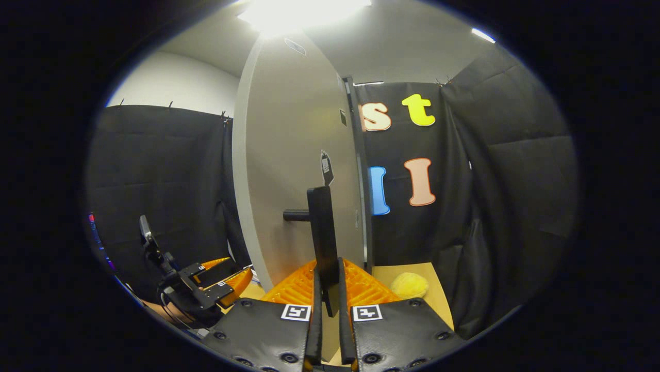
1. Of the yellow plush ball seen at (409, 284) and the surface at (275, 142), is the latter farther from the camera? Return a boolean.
false
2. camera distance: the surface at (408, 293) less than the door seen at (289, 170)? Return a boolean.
false
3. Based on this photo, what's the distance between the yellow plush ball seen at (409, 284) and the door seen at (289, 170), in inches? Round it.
26 in
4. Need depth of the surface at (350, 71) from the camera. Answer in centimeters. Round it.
103 cm
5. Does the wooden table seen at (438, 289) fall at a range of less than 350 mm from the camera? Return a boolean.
false
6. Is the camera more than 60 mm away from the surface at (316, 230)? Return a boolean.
true
